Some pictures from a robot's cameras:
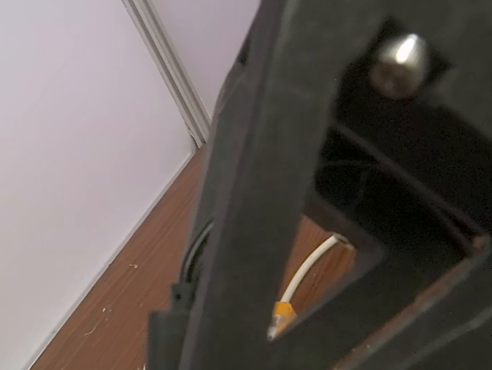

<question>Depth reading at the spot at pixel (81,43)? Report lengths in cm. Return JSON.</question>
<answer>{"value_cm": 69.7}</answer>
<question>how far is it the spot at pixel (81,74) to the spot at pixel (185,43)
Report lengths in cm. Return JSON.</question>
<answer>{"value_cm": 18.8}</answer>
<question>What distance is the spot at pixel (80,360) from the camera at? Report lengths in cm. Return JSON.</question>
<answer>{"value_cm": 50.6}</answer>
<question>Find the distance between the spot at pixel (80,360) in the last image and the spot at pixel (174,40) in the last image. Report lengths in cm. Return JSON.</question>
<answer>{"value_cm": 50.8}</answer>
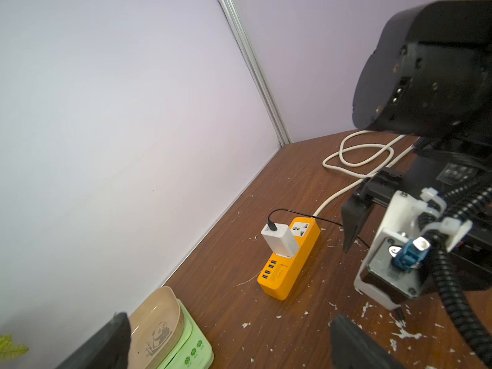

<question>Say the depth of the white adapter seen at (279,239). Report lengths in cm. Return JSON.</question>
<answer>{"value_cm": 36.1}</answer>
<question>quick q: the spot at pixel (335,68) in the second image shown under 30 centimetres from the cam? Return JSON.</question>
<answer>{"value": false}</answer>
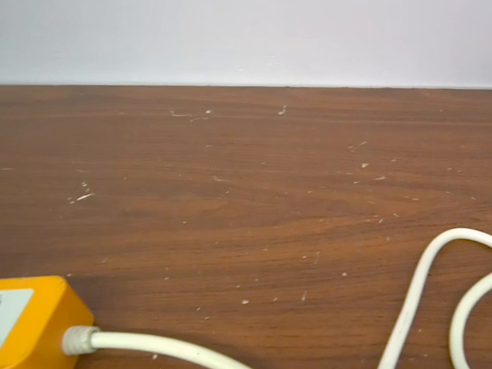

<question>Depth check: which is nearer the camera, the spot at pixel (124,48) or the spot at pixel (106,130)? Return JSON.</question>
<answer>{"value": "spot at pixel (106,130)"}</answer>
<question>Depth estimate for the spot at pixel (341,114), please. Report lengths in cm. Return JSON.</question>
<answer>{"value_cm": 39.4}</answer>
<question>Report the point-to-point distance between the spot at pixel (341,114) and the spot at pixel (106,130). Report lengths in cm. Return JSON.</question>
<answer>{"value_cm": 25.0}</answer>
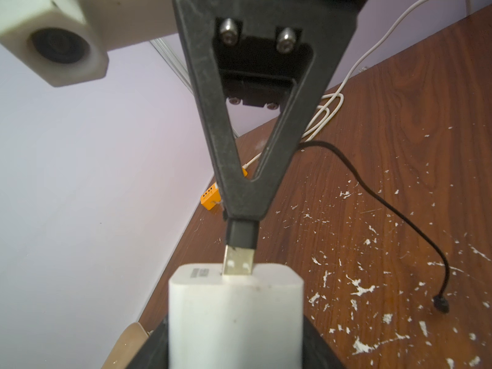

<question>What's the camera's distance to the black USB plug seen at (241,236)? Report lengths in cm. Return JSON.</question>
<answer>{"value_cm": 8.1}</answer>
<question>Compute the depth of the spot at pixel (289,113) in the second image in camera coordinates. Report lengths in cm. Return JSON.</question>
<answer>{"value_cm": 81.7}</answer>
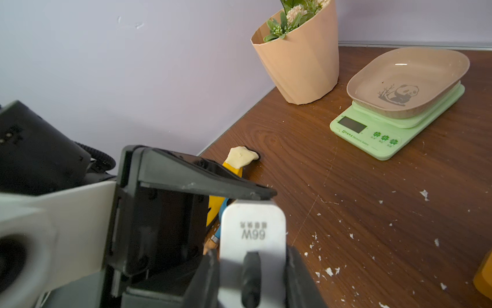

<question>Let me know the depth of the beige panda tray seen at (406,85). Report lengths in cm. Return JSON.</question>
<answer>{"value_cm": 34.9}</answer>
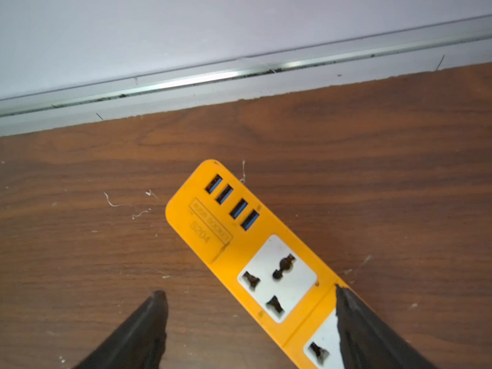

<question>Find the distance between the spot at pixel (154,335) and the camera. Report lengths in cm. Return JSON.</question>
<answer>{"value_cm": 8.3}</answer>
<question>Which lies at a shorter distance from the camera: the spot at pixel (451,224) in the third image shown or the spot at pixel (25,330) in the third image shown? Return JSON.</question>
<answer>{"value": "spot at pixel (25,330) in the third image shown"}</answer>
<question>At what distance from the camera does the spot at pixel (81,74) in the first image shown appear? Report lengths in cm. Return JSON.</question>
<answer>{"value_cm": 69.2}</answer>
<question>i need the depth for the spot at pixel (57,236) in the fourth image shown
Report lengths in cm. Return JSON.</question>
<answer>{"value_cm": 43.2}</answer>
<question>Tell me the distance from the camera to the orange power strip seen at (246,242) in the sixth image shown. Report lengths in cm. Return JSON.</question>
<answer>{"value_cm": 11.8}</answer>
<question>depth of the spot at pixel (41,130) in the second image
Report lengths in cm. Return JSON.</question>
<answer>{"value_cm": 41.0}</answer>
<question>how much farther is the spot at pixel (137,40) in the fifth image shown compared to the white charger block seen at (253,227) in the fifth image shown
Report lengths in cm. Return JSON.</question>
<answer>{"value_cm": 43.5}</answer>
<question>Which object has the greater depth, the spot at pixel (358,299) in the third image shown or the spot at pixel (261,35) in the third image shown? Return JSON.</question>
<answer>{"value": "spot at pixel (261,35) in the third image shown"}</answer>
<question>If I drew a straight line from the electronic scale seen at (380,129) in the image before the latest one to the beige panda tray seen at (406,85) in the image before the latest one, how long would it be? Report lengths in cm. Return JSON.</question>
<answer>{"value_cm": 9.1}</answer>
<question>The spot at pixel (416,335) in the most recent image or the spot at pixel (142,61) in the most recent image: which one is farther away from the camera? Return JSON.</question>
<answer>{"value": "spot at pixel (142,61) in the most recent image"}</answer>
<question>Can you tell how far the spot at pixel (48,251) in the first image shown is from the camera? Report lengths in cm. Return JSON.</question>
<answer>{"value_cm": 61.8}</answer>
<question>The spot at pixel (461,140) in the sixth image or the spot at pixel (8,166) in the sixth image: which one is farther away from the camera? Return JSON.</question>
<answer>{"value": "spot at pixel (8,166) in the sixth image"}</answer>
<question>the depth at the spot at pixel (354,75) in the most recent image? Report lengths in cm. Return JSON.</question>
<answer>{"value_cm": 16.1}</answer>
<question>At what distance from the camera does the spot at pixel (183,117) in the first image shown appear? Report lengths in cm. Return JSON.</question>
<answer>{"value_cm": 86.3}</answer>
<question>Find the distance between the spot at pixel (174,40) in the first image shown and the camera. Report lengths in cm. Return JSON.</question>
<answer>{"value_cm": 80.2}</answer>
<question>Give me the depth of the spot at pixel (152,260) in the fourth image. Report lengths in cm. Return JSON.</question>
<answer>{"value_cm": 57.3}</answer>
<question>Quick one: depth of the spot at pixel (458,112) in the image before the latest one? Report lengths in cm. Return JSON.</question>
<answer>{"value_cm": 31.5}</answer>
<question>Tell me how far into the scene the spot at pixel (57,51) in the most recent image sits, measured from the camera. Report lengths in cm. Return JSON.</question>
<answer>{"value_cm": 17.3}</answer>
